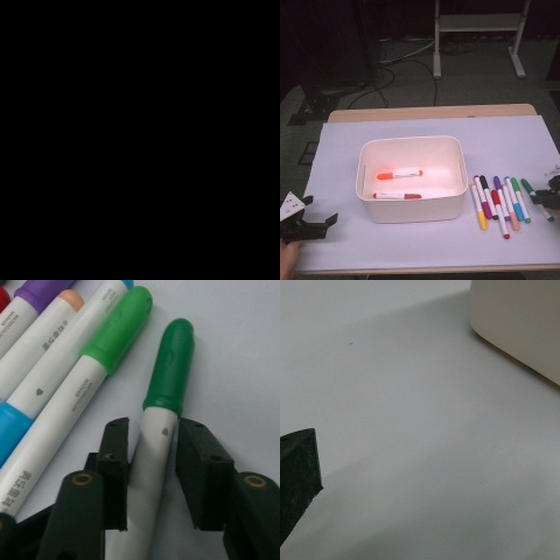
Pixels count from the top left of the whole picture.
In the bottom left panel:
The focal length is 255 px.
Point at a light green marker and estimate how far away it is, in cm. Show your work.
Pixel: (115, 332)
Endpoints: (51, 398), (78, 416)
Apparent span = √((78 - 51)² + (416 - 398)²) = 32 px
Actual span ≈ 1.4 cm
Distance = focal length · actual span / apparent span = 255 · 1.4 / 32 = 11.2 cm
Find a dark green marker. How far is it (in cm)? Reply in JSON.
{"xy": [169, 362], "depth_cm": 10.1}
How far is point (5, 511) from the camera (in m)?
0.101
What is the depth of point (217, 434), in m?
0.116
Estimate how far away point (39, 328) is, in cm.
12.3
